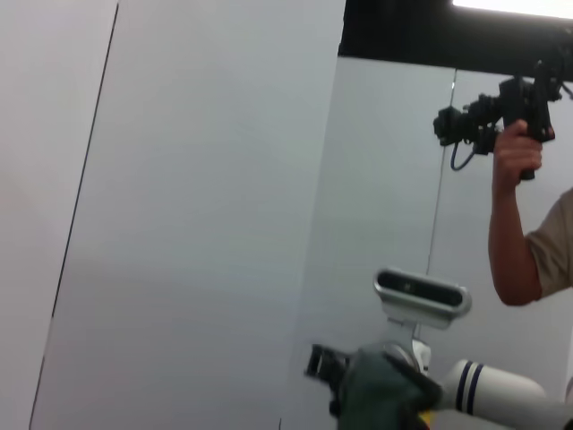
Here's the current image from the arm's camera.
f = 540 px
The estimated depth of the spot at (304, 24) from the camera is 95.1 centimeters.
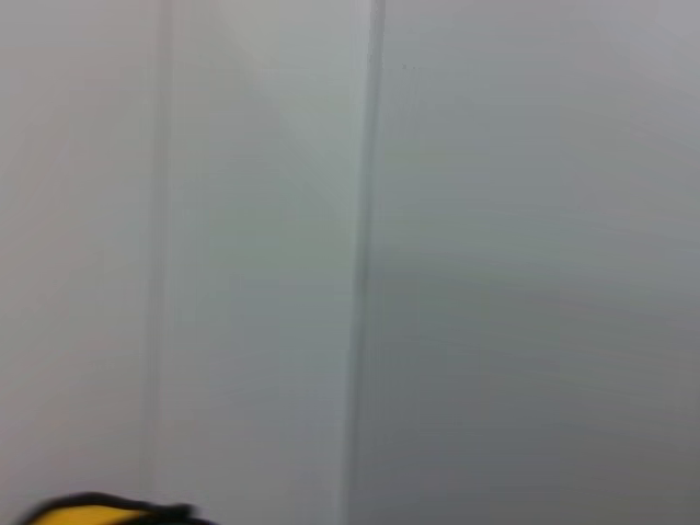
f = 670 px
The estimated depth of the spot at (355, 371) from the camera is 81.9 centimeters.
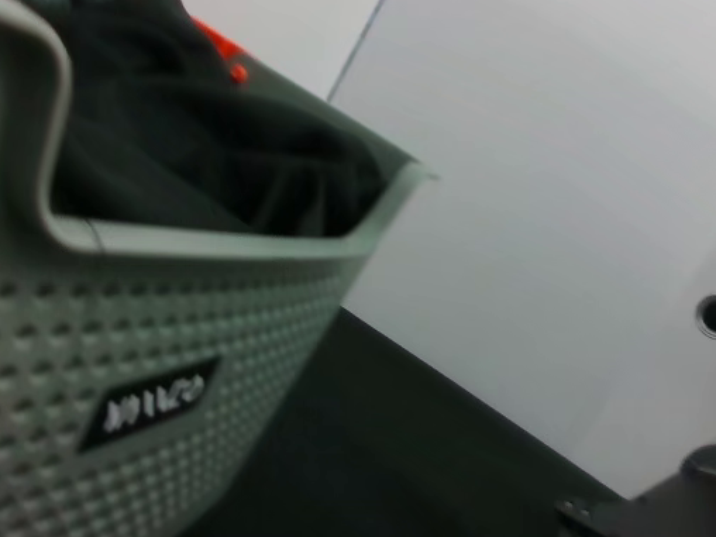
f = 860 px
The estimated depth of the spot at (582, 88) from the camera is 81.4 centimeters.
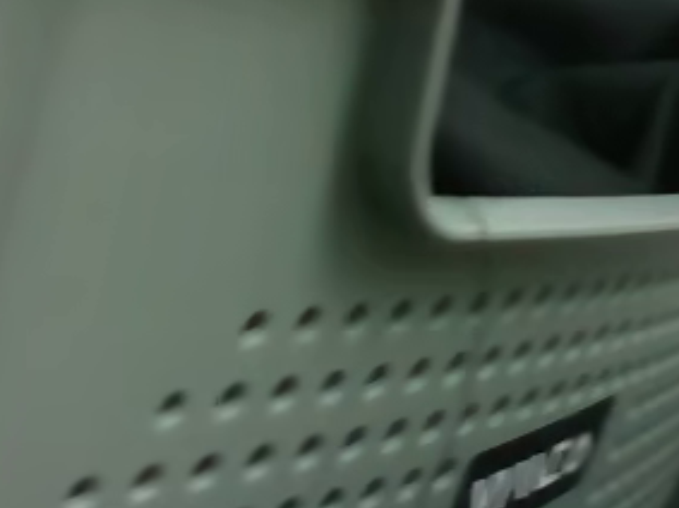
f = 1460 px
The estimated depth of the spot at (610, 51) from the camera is 32.9 centimeters.
